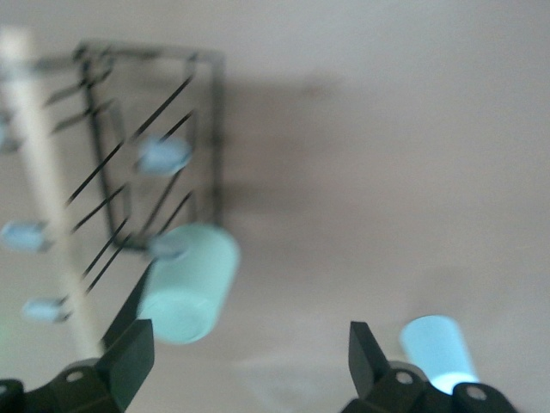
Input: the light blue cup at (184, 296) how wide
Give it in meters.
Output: 0.064
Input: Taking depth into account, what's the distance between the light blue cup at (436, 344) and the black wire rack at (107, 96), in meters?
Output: 0.471
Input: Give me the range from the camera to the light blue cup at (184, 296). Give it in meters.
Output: 0.241
